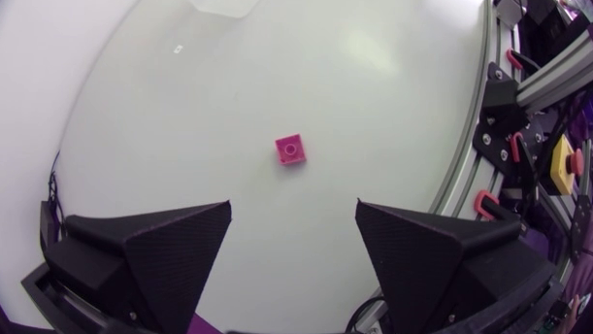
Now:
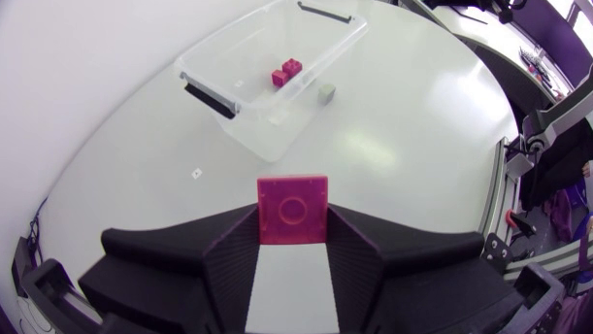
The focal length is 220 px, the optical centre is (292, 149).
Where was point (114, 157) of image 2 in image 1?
[107, 76]
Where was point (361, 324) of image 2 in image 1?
on the gripper
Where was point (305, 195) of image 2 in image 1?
moved
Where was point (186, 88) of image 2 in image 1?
out of view
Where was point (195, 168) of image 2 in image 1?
[176, 45]
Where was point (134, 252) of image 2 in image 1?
on the gripper
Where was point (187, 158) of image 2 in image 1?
[168, 42]
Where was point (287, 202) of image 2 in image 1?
moved
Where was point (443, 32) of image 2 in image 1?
out of view
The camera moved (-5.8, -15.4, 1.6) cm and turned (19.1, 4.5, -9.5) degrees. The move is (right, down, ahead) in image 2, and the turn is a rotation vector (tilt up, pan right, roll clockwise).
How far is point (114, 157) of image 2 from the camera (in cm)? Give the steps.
Same point in image 1: (107, 76)
Lens distortion: too large to triangulate
Depth ≈ 39.8 cm
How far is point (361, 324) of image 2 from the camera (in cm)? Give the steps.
Same point in image 1: it moves with the camera, so can't triangulate
Depth ≈ 4.8 cm
